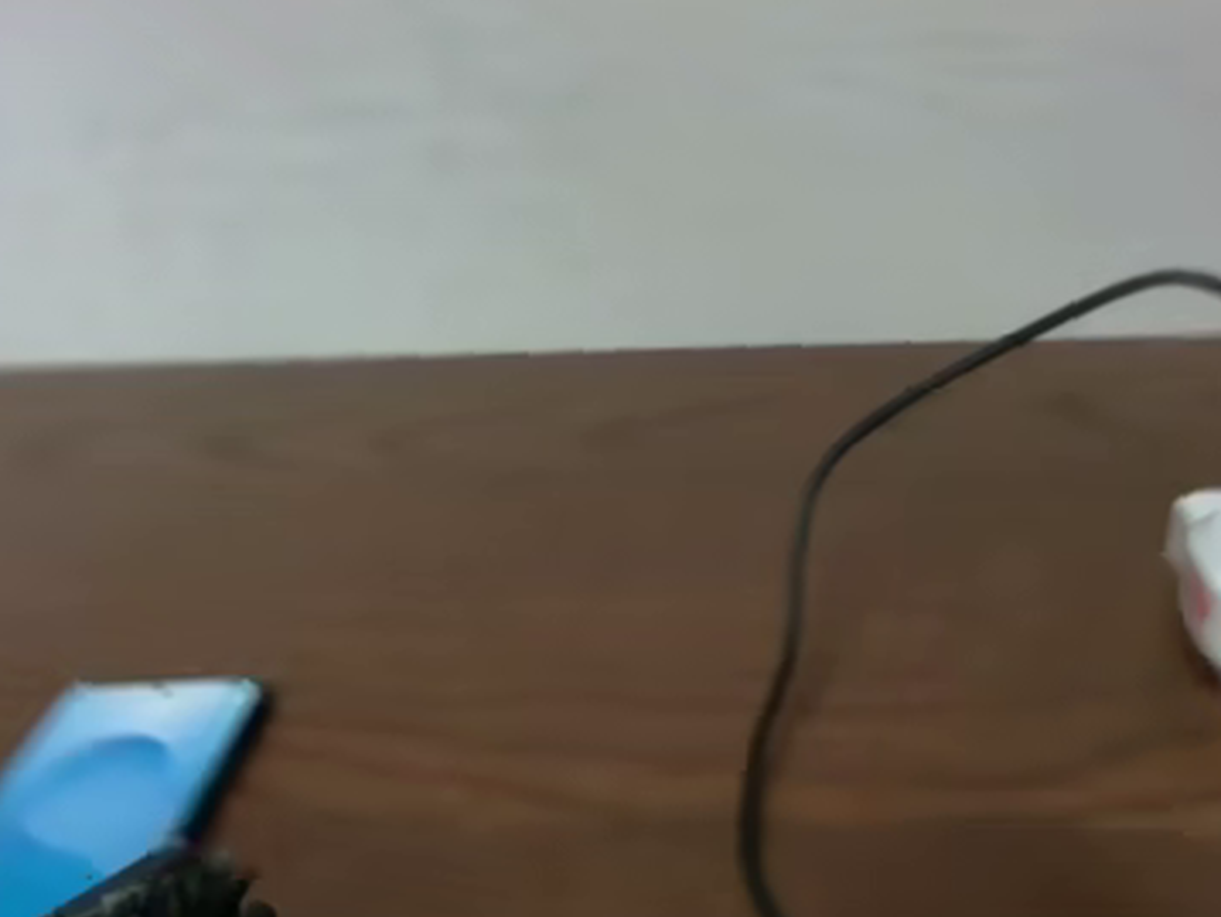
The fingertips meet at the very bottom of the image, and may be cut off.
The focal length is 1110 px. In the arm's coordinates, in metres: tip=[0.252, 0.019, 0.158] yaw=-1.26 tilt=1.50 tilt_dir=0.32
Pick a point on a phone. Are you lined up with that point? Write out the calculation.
Phone: at (32, 853)
Spot straight below the gripper: below the picture
Gap right in the picture: about -0.212 m
Gap up in the picture: about 0.163 m
Picture right, in the arm's axes = (cos(yaw), sin(yaw)) = (cos(-1.26), sin(-1.26)) = (0.306, -0.952)
Picture up, in the arm's axes = (-sin(yaw), cos(yaw)) = (0.952, 0.306)
Move = gap right * picture right + gap up * picture up = -0.212 * (0.306, -0.952) + 0.163 * (0.952, 0.306) = (0.090, 0.252) m
Target = tip + move = (0.252, 0.019) + (0.090, 0.252) = (0.342, 0.271) m
Distance to move = sqrt(0.090^2 + 0.252^2) = 0.268 m
Lined up (within 0.02 m)? 0.268 >= 0.02, so no
